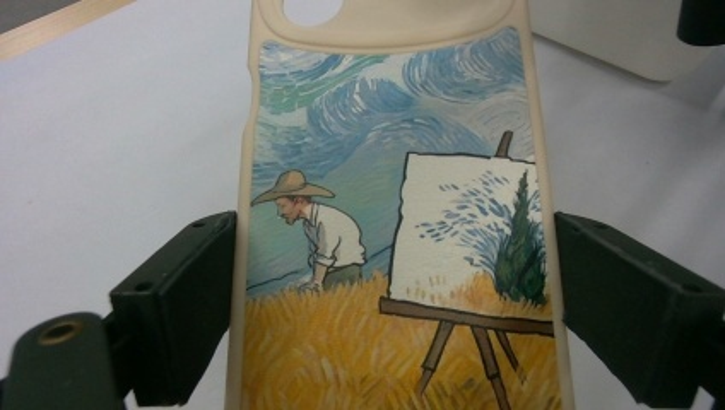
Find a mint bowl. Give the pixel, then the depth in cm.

I don't see any mint bowl in this image.

